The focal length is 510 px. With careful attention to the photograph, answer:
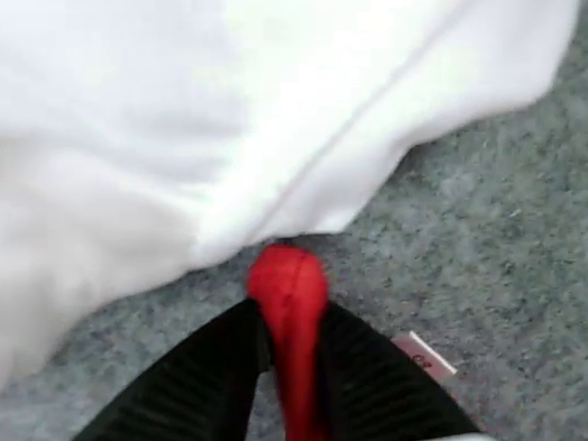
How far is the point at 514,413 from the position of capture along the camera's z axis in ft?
0.534

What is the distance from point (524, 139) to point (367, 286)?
5.7 centimetres

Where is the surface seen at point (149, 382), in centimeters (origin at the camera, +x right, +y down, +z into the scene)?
(-2.7, 3.0, 9.6)

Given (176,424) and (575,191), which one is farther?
(575,191)

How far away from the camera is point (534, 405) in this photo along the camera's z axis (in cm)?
16.2

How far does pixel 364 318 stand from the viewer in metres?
0.147

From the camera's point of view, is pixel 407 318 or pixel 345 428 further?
pixel 407 318

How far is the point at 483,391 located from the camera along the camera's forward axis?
0.521 feet

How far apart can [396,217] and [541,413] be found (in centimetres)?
8.5

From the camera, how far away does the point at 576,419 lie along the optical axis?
0.166m

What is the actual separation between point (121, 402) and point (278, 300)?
42 millimetres

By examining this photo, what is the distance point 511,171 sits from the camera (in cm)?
13.7

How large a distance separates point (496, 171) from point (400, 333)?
0.176 ft

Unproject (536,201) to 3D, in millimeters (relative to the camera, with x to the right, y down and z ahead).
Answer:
(67, -5, 140)

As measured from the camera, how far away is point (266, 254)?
5.06 inches

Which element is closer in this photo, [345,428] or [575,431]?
[345,428]

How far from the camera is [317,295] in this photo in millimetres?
122

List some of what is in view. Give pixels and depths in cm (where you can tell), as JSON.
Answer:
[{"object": "white shirt", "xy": [183, 93]}, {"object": "red shirt", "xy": [288, 278], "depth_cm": 12.0}]
